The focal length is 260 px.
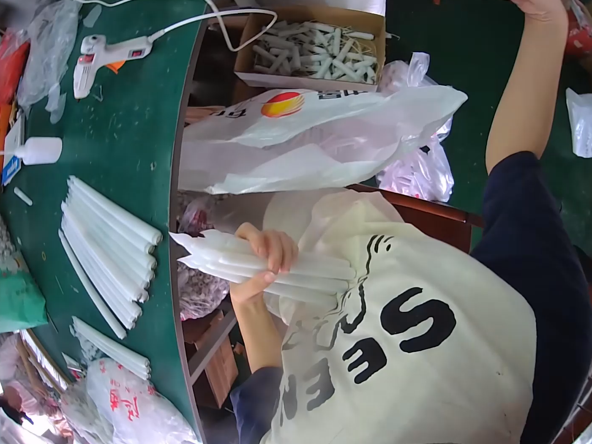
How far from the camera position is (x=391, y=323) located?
7.42 inches

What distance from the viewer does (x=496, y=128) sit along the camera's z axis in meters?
0.217

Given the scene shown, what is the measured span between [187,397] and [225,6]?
4.089ft

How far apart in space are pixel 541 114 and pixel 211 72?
97.8 centimetres

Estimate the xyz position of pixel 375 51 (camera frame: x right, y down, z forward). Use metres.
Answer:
(0.212, -0.475, 0.586)

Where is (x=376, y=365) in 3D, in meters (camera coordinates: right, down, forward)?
(0.058, 0.106, 0.165)

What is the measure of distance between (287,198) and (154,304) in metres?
0.342

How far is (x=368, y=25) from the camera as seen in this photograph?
0.547m

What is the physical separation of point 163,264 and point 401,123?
0.579 meters

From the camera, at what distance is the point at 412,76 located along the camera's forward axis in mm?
614

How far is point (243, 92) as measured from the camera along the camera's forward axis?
0.642m

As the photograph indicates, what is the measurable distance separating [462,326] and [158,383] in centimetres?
51.4

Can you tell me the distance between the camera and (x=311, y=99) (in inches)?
18.21

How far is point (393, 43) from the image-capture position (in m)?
0.889

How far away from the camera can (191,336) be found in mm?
958

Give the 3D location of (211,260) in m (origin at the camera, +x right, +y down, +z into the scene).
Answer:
(-0.080, 0.036, 0.237)

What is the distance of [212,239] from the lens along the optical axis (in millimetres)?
235
